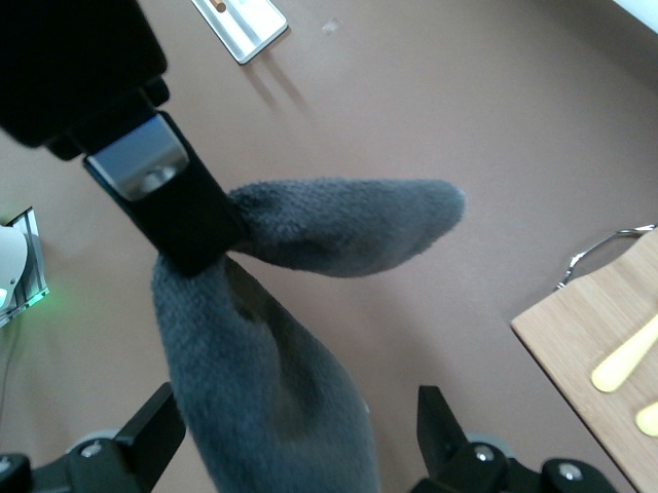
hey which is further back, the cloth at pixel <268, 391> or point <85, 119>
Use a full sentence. Out of the cloth at pixel <268, 391> and point <85, 119>, the one further from the camera is the cloth at pixel <268, 391>.
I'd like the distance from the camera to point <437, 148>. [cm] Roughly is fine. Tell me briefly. Measured from the camera, point <437, 148> is 50 centimeters away.
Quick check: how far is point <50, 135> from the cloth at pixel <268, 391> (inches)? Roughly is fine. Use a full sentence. The estimated distance from the cloth at pixel <268, 391> to point <50, 135> is 4 inches.
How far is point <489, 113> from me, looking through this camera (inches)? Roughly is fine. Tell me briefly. The camera sees point <489, 113> at a depth of 19 inches.
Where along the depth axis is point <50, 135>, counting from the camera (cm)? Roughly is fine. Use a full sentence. From where the picture was taken, point <50, 135> is about 9 centimeters away.
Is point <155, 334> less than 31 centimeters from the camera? no
